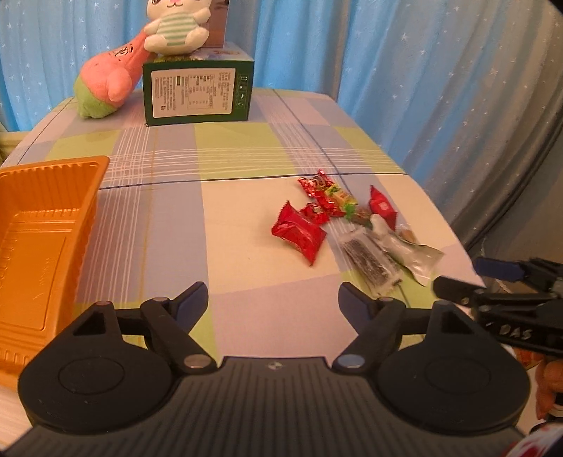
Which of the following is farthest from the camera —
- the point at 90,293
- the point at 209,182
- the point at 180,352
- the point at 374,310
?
the point at 209,182

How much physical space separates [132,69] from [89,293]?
0.47 metres

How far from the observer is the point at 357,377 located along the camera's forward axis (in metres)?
0.05

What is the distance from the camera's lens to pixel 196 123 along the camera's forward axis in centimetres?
46.4

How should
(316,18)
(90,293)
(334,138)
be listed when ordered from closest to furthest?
(90,293), (334,138), (316,18)

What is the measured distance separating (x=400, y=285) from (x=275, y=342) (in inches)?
6.70

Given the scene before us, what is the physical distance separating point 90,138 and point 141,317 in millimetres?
468

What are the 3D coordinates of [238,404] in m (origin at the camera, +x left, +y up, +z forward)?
(0.008, -0.039, 0.046)

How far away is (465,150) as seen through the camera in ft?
2.77

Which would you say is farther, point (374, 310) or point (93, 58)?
point (93, 58)

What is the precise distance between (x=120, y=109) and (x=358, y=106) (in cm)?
74.3

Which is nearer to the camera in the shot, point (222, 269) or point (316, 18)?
point (222, 269)

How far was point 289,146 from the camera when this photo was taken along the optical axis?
45.4 centimetres

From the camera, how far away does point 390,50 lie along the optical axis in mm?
638

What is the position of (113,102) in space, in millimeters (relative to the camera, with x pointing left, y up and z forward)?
(329, 244, 420)

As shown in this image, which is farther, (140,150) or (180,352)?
(140,150)

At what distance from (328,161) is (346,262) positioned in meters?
0.21

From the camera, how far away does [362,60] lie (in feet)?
2.23

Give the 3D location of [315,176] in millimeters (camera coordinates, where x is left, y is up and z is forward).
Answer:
(-61, 69, 391)

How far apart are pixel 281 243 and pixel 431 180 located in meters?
1.00

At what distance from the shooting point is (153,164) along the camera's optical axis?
362mm

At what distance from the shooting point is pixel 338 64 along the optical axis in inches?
24.87

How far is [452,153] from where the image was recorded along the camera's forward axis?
879 millimetres
